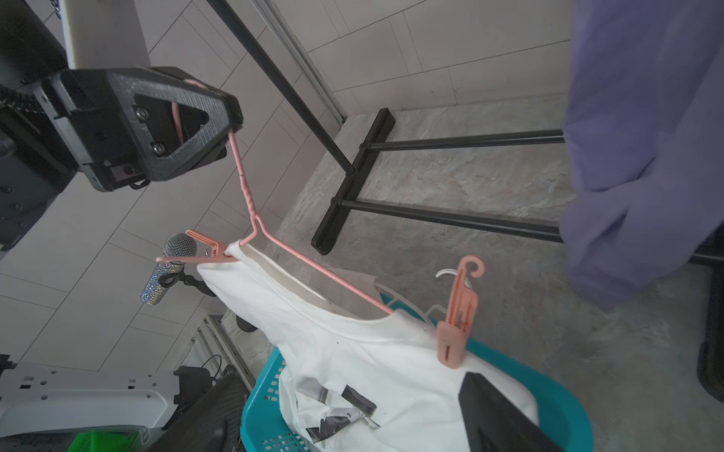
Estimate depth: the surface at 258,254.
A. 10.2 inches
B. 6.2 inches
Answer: A
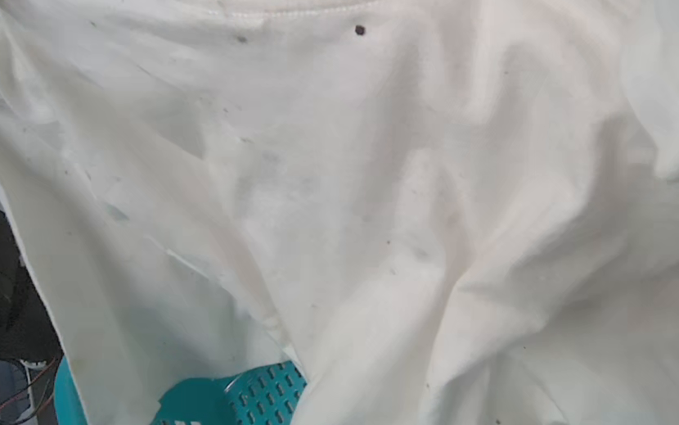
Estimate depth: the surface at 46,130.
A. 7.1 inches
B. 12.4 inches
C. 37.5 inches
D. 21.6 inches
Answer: B
